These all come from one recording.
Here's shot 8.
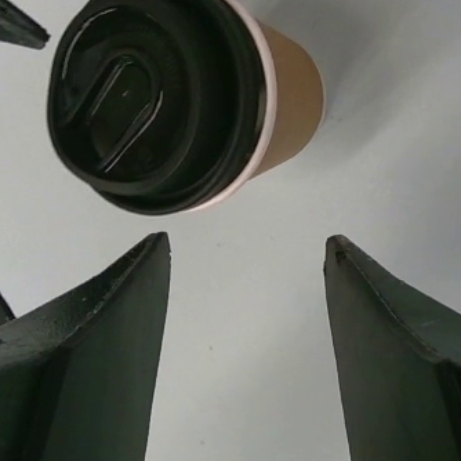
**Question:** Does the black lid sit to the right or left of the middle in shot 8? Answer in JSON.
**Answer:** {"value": "left"}

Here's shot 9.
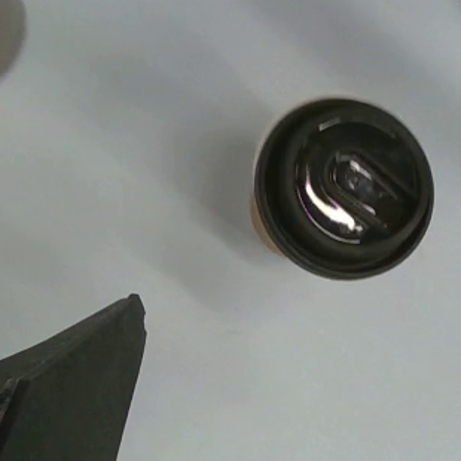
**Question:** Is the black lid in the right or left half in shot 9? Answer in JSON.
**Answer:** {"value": "right"}

